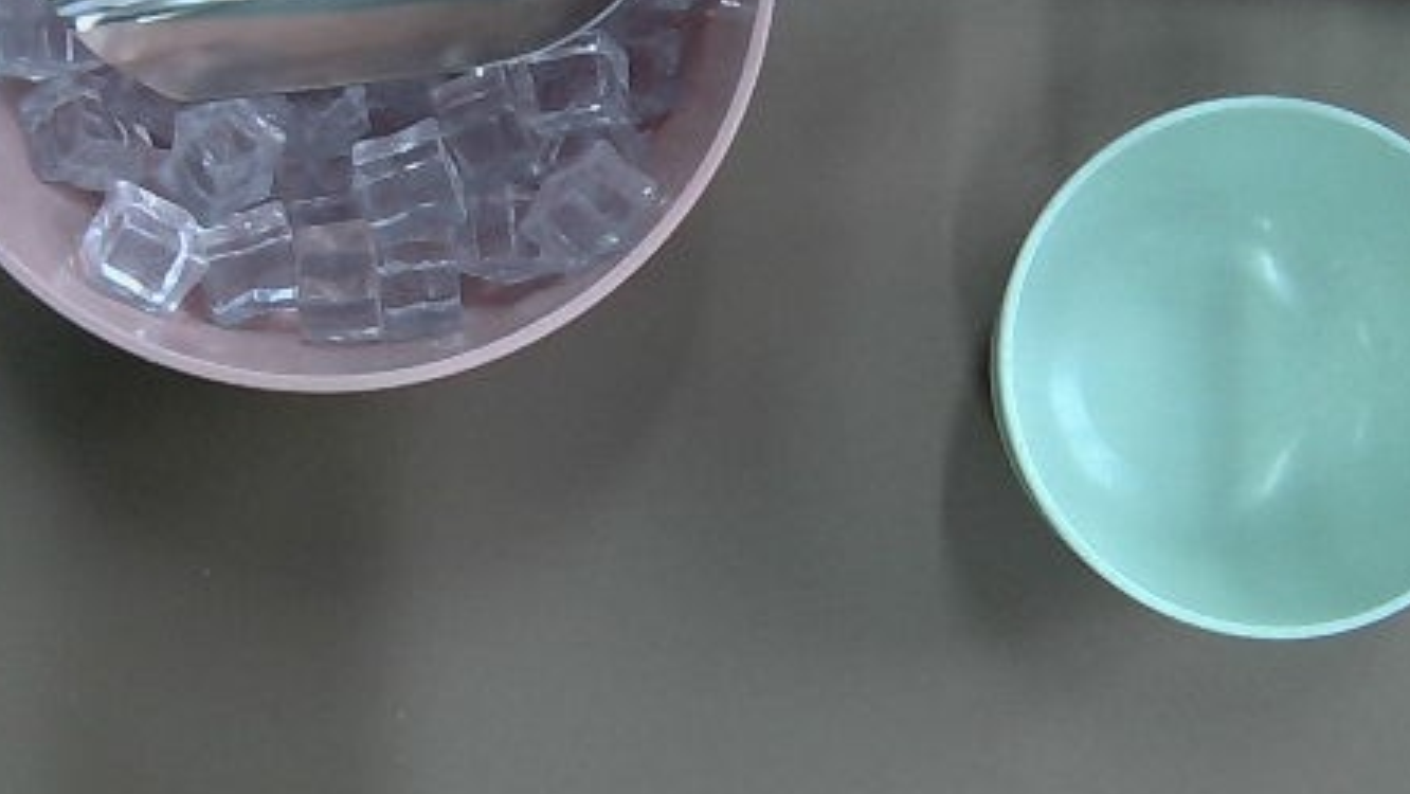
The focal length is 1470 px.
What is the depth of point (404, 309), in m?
0.362
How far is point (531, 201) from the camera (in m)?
0.353
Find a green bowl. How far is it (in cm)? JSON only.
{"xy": [1268, 370], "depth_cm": 40.9}
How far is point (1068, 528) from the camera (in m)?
0.360
